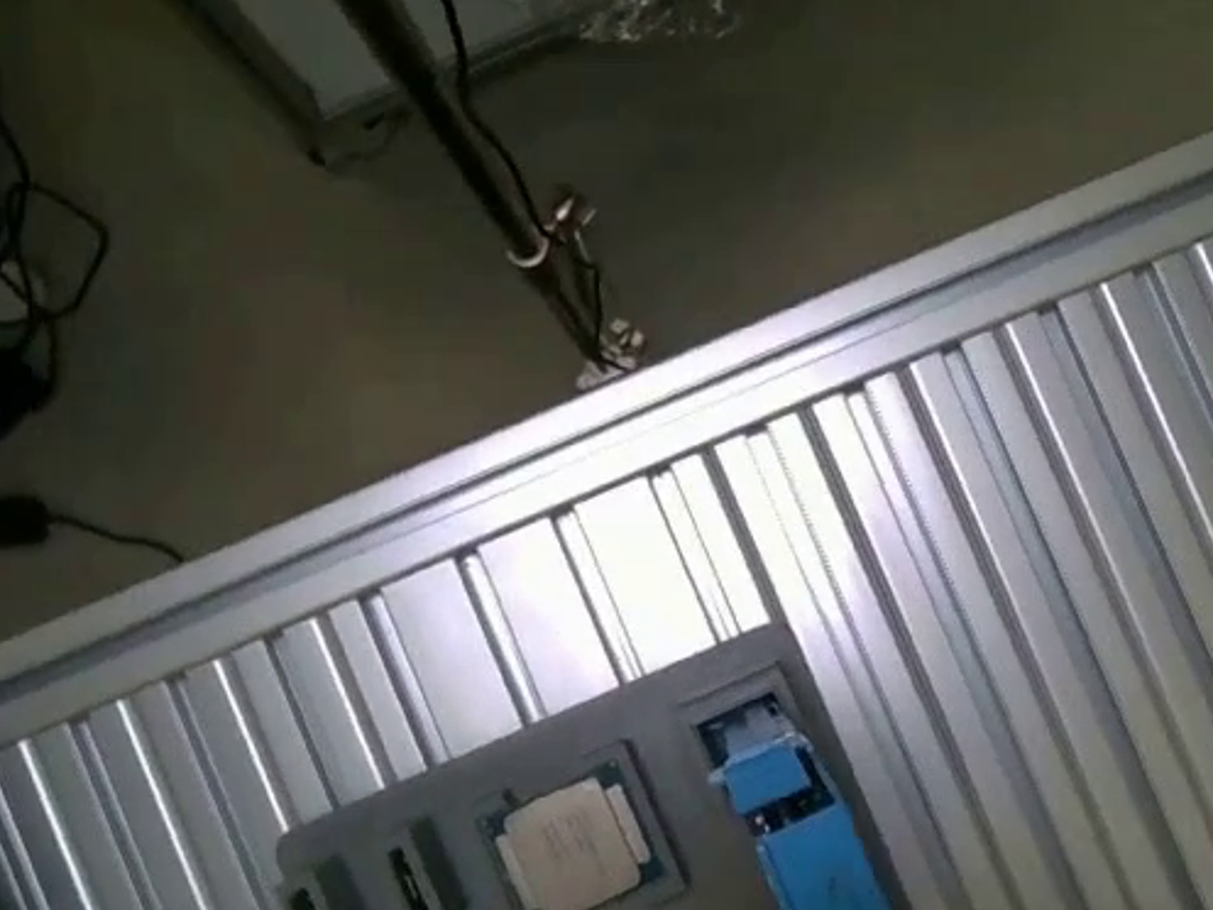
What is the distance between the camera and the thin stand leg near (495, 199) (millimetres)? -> 452
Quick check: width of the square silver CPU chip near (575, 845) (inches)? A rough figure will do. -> 2
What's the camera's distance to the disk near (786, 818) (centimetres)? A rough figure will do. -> 20
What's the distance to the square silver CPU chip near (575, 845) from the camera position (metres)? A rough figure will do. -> 0.34
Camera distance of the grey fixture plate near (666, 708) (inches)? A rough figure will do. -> 14
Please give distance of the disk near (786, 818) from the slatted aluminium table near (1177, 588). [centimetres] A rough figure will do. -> 23
